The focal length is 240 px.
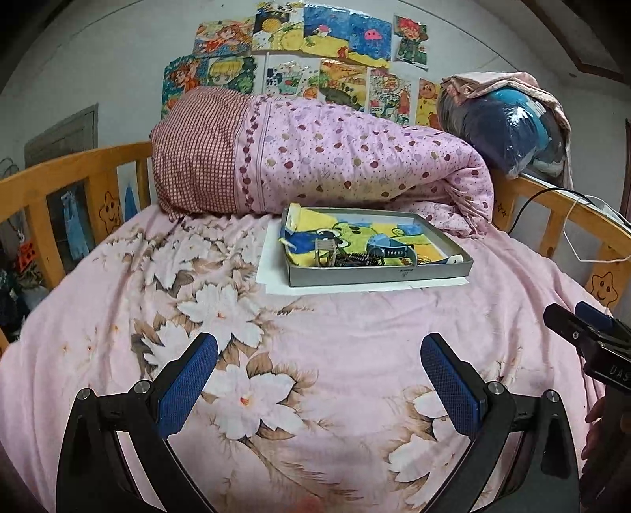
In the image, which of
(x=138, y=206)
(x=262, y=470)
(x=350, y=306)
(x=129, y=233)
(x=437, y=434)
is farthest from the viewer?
(x=138, y=206)

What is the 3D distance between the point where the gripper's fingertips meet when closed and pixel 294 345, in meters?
0.13

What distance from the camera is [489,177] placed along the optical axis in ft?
1.67

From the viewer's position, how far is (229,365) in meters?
0.22

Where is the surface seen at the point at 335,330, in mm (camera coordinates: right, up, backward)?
(21, -76, -277)

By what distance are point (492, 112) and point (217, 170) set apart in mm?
782

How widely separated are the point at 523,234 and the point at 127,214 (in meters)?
1.76

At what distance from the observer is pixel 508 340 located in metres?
0.25

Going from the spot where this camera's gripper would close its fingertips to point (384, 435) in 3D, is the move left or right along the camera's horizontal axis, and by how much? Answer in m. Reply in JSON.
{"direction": "right", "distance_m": 0.057}

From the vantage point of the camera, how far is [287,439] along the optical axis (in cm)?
15.5

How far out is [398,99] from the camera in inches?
42.20

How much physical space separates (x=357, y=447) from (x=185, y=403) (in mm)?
148

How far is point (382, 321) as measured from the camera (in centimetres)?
29.9

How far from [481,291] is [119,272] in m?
0.60

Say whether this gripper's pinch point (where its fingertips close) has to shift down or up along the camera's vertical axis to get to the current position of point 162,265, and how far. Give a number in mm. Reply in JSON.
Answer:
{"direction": "up", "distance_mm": 36}

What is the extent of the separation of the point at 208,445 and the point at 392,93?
4.974 feet

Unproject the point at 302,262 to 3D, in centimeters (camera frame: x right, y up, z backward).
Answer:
(-2.4, 0.6, -40.5)

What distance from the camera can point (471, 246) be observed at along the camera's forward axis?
50.8 centimetres

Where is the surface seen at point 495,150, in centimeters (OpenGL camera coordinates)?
(51.9, 33.4, -50.1)

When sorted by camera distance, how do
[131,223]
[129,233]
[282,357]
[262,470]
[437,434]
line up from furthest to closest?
[131,223] → [129,233] → [282,357] → [437,434] → [262,470]

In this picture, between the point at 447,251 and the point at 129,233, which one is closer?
the point at 129,233

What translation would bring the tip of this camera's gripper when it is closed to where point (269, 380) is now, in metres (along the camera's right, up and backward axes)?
(-0.044, -0.073, -0.077)

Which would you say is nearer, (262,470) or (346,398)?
(262,470)

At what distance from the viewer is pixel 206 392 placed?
0.18 metres

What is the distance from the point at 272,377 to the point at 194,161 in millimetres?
489

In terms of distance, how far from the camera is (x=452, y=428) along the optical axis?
160 millimetres

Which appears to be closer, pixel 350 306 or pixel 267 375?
pixel 267 375
